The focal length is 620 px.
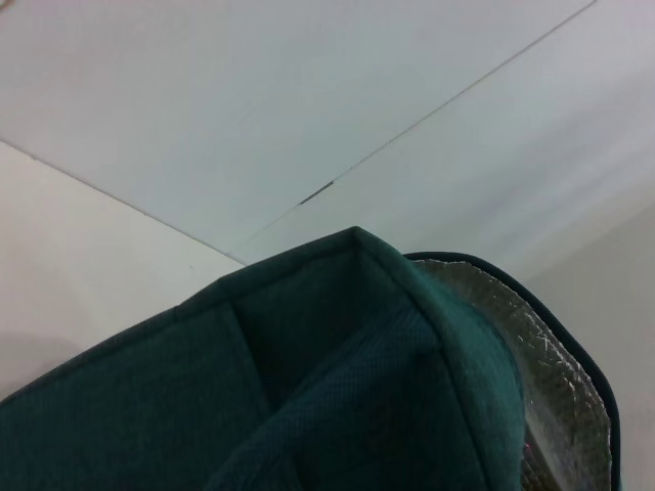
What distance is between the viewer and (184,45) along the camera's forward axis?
1.339 feet

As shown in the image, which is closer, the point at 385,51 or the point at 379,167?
the point at 385,51

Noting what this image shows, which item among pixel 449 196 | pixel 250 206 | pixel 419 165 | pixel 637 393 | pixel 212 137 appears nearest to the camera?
pixel 212 137

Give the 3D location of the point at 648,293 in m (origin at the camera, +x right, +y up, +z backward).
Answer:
(0.865, -0.118, -1.665)

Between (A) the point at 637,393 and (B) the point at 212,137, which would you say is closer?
(B) the point at 212,137

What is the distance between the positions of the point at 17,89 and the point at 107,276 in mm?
132

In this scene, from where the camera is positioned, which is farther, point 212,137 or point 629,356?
point 629,356

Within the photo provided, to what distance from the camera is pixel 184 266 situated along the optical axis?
1.874ft

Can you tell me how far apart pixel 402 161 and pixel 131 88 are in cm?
35.8

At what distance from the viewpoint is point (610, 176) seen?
3.926 feet

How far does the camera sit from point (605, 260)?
1702 millimetres

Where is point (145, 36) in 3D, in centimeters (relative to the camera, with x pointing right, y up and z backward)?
(-10.8, 13.1, -38.8)

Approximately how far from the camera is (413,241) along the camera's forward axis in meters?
0.958

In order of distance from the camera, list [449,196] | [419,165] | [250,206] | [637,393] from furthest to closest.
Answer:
1. [637,393]
2. [449,196]
3. [419,165]
4. [250,206]

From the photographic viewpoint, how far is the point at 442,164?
2.508 feet

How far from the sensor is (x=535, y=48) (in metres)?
0.637

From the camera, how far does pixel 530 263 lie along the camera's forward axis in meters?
1.511

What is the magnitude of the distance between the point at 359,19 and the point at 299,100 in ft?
0.270

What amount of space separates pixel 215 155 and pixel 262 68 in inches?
3.80

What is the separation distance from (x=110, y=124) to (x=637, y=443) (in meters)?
1.615

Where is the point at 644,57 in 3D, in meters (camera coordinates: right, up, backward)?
(0.409, 0.242, -0.795)

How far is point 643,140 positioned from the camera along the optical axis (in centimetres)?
110.0

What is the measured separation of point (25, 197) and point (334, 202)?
37.2 cm
